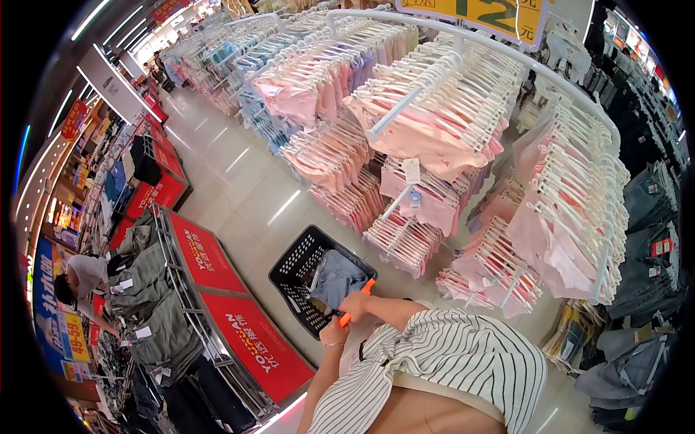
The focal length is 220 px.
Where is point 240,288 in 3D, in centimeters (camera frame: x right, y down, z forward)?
(-81.2, 47.6, 133.6)

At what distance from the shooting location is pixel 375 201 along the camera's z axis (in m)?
1.152

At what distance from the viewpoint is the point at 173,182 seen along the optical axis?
1824mm

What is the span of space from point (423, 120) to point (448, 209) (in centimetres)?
34.6

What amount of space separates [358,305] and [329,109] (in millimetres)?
551

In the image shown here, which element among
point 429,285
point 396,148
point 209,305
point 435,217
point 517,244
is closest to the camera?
point 517,244

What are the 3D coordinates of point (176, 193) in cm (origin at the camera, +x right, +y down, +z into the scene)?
(-203.4, -30.1, 186.3)

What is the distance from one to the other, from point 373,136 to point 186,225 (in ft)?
5.264

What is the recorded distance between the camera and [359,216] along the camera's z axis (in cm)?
110.8

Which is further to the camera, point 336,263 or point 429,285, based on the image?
point 429,285

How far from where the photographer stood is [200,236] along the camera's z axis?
141.2 cm

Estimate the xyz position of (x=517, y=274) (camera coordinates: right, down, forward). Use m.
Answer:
(0.423, 0.145, 0.463)

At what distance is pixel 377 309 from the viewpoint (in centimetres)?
50.0

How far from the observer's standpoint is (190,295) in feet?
2.772

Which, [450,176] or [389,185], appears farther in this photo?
[389,185]

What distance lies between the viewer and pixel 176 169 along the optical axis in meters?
1.979

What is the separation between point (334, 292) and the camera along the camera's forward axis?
1.150 metres

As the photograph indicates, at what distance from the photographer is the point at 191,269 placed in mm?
973

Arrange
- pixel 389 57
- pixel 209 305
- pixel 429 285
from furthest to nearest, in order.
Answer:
pixel 429 285, pixel 209 305, pixel 389 57

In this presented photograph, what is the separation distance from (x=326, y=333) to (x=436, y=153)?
54.8 cm

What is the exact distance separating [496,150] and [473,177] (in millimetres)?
374

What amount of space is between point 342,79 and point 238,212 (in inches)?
74.42

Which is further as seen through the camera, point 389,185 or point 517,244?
point 389,185
